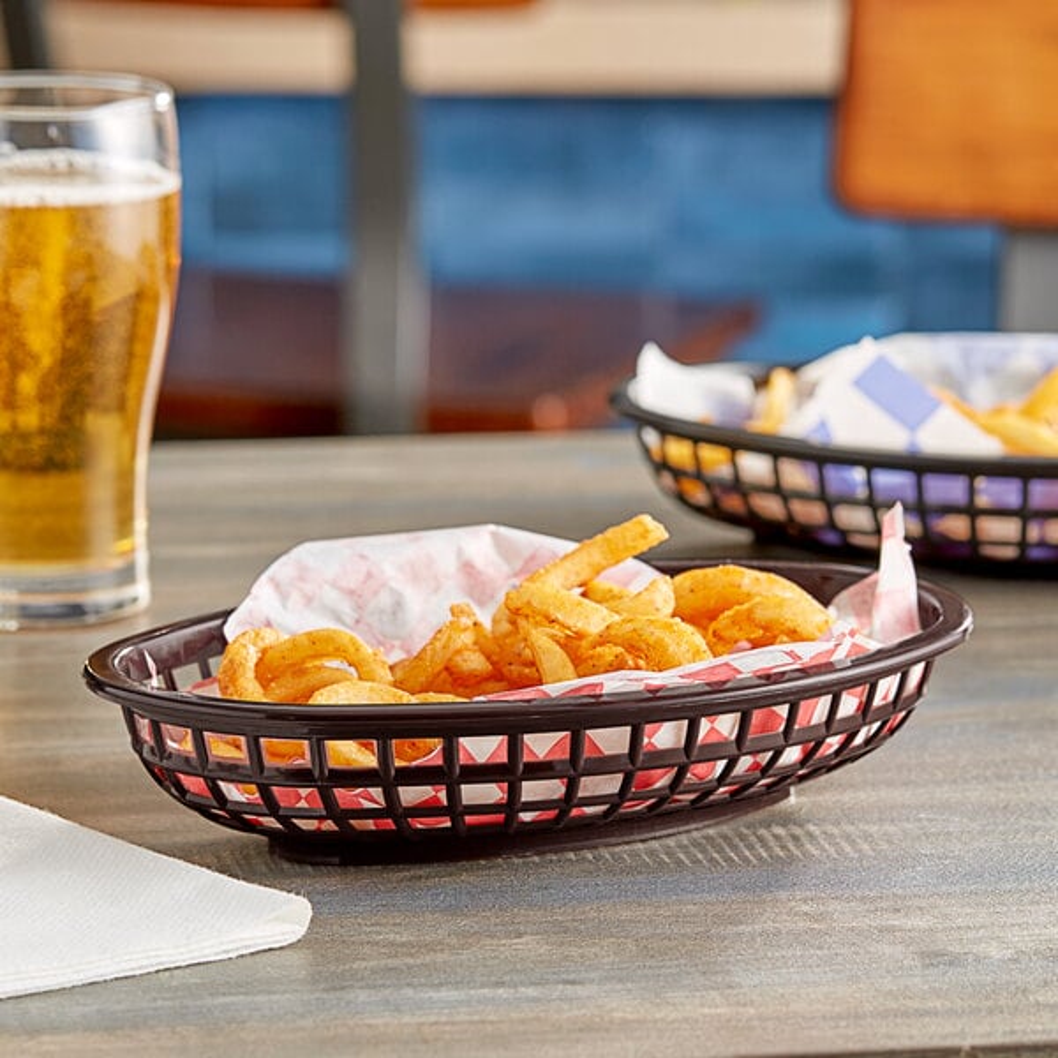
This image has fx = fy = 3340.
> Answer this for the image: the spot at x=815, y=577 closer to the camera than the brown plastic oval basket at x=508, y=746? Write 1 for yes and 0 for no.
0
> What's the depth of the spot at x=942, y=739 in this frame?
Roughly 106.5 cm.
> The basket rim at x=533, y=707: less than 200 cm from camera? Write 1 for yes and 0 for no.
1
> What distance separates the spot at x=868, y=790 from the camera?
Somewhere near 100.4 cm.
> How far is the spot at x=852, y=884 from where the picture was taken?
Around 91.9 cm.
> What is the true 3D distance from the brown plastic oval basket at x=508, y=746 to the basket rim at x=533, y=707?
About 1.3 cm apart.
